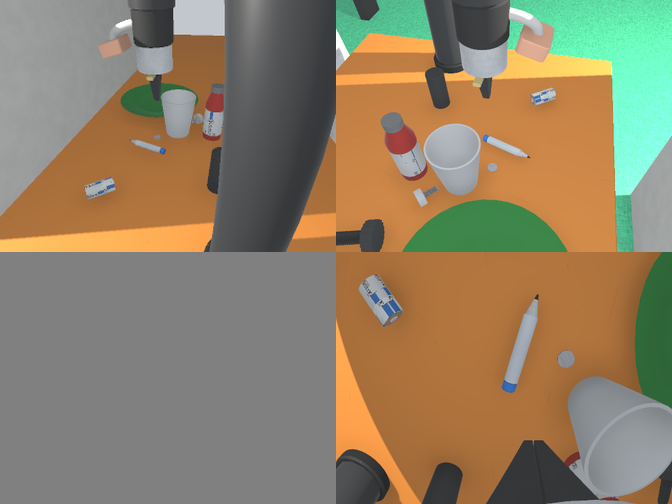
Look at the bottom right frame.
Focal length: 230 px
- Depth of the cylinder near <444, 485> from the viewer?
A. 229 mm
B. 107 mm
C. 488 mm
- A
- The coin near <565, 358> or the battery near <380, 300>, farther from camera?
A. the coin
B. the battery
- A
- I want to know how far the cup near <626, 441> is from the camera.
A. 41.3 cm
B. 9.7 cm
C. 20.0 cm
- C
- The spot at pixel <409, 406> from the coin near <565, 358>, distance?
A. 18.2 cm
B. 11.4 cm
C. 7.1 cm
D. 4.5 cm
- A
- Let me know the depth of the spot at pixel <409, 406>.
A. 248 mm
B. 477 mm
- A
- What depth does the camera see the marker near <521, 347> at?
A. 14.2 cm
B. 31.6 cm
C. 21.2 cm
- C
